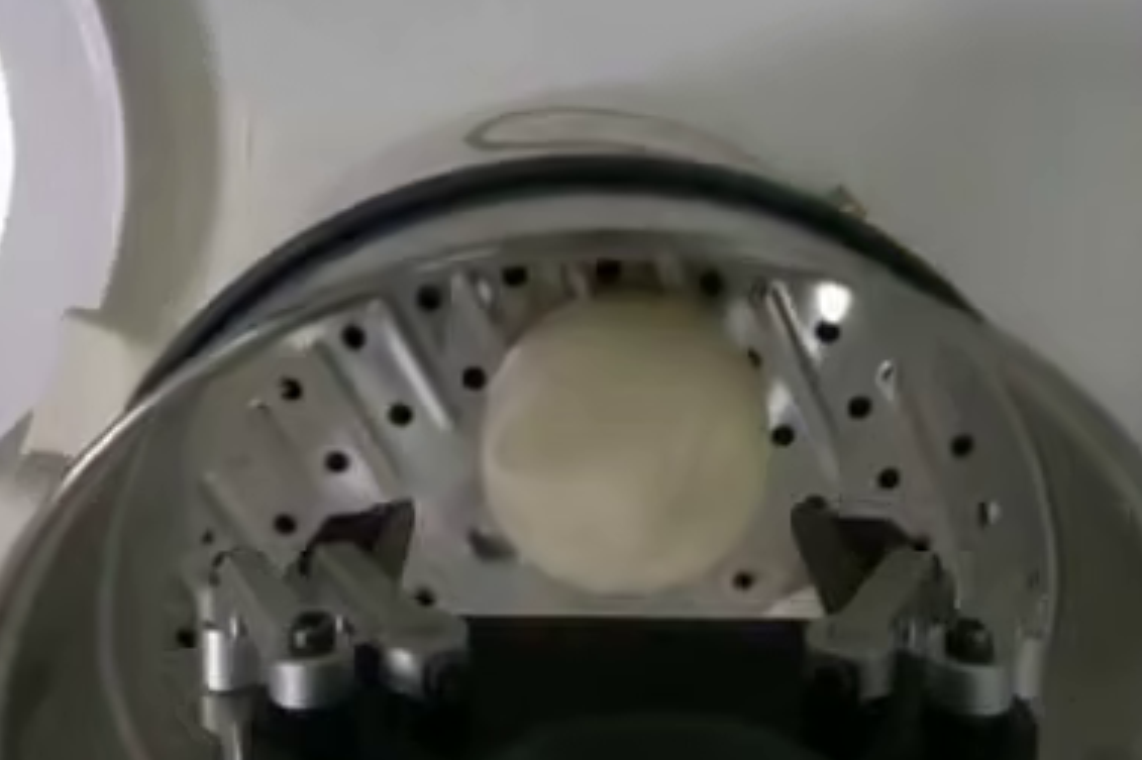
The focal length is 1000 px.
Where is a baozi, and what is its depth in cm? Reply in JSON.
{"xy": [625, 437], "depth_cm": 23.0}
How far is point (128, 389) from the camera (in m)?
0.273
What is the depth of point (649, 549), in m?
0.237
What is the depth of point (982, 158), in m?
0.414
